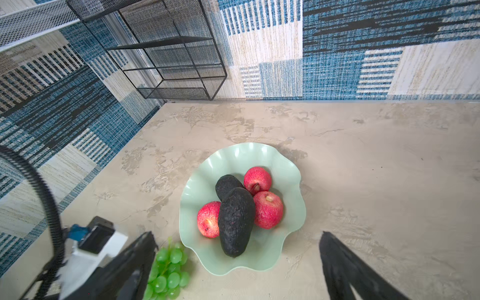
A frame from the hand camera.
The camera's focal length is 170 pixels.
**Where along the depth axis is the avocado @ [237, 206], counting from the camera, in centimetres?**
Approx. 24.6 centimetres.

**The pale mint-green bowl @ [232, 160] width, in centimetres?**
Approx. 21.4 centimetres.

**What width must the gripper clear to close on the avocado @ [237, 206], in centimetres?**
Approx. 5.3 centimetres.

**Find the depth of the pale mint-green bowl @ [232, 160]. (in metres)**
Approx. 0.380 metres.

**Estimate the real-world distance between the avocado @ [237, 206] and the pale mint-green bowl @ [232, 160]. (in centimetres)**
Approx. 14.5 centimetres.

